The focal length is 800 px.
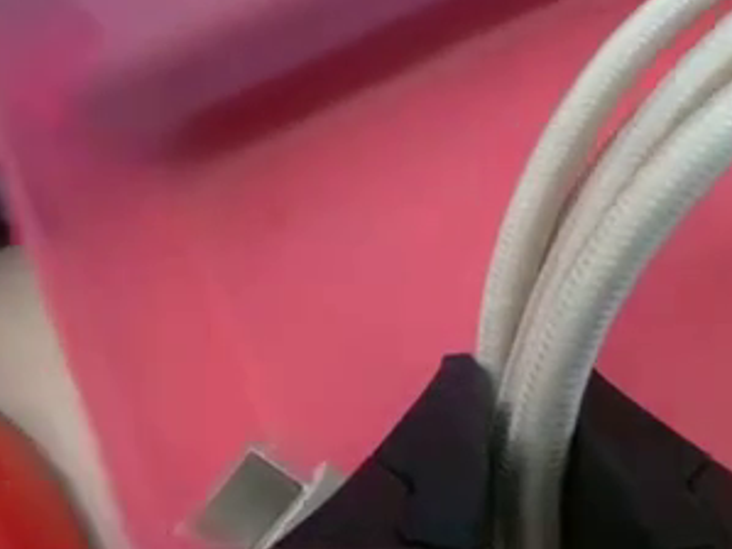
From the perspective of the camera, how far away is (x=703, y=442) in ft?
0.500

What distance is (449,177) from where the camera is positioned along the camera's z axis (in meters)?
0.179

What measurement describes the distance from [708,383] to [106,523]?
125 millimetres

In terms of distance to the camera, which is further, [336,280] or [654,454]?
[336,280]

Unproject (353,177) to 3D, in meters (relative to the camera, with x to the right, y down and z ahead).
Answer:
(-0.002, -0.022, 0.183)

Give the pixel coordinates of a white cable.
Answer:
[686, 182]

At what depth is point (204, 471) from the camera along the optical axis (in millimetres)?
167

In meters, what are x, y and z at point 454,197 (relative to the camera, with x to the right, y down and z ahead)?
(0.020, -0.017, 0.177)

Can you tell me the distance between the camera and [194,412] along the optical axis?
0.170 meters

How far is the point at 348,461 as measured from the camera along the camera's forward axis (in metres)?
0.165

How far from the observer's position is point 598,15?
18.3 cm

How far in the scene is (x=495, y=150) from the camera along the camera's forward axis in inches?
7.04

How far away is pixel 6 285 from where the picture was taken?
7.23 inches

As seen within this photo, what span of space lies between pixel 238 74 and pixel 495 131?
5.8 cm

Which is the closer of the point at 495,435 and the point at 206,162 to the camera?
the point at 495,435

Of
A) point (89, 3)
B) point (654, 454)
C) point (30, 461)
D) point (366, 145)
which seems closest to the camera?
point (654, 454)

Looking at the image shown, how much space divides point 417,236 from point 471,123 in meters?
0.030

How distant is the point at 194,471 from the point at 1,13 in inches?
3.61
